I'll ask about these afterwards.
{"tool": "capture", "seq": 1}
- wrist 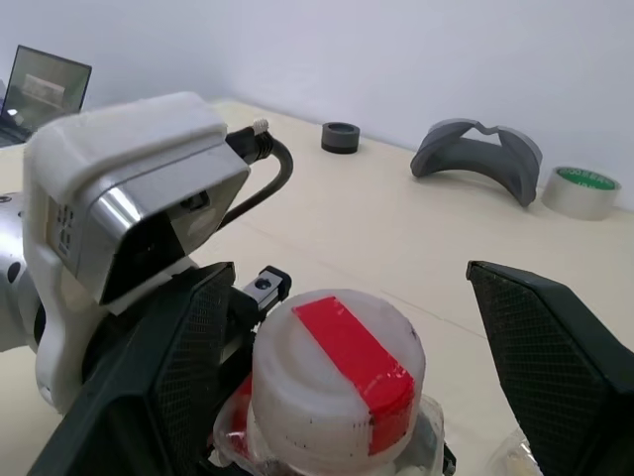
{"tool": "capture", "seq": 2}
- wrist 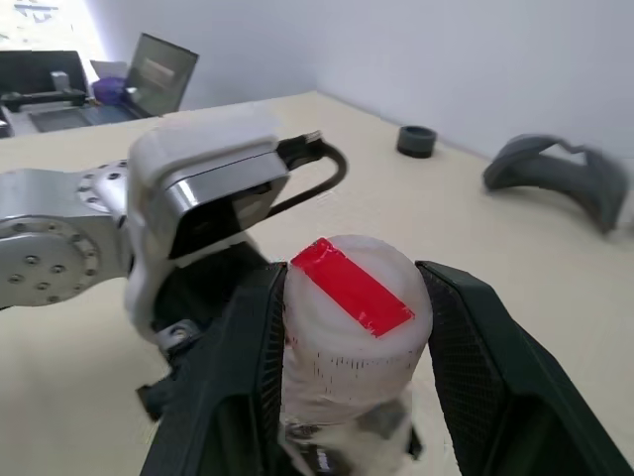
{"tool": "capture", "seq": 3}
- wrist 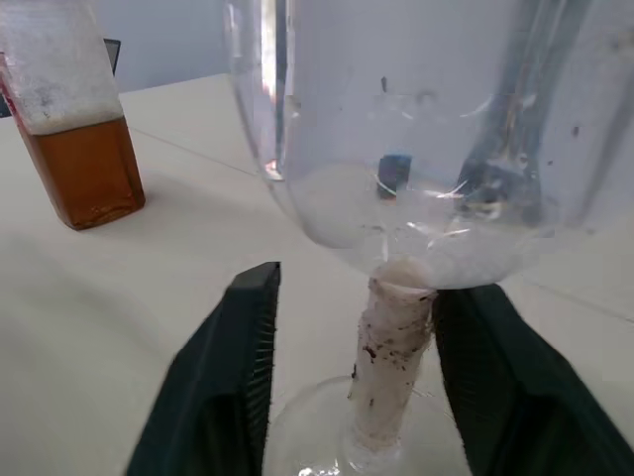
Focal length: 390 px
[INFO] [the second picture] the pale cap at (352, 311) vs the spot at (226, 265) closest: The pale cap at (352, 311).
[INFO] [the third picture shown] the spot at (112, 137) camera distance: 10.3 inches.
